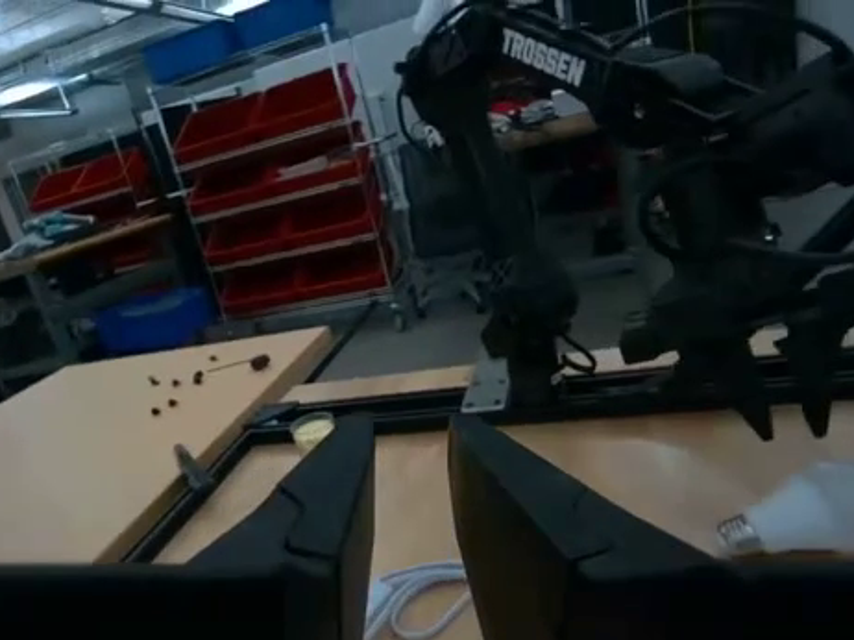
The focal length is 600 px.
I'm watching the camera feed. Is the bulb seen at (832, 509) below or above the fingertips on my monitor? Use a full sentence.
The bulb seen at (832, 509) appears below the fingertips in the photo.

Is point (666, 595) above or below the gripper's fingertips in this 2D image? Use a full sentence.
Point (666, 595) appears below the gripper's fingertips in the 2D image.

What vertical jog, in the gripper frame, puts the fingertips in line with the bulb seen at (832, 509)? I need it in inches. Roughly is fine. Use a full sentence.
The gripper's vertical error to the bulb seen at (832, 509), expressed in its own frame, is 7 in down.

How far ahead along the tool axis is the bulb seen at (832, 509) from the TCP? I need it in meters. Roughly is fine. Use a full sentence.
The forward distance from the fingertips along the tool axis to the bulb seen at (832, 509) is 0.22 m.

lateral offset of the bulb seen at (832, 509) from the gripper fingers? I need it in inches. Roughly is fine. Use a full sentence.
Centering the tool tip on the bulb seen at (832, 509) calls for a sideways translation of 11 in to the right.

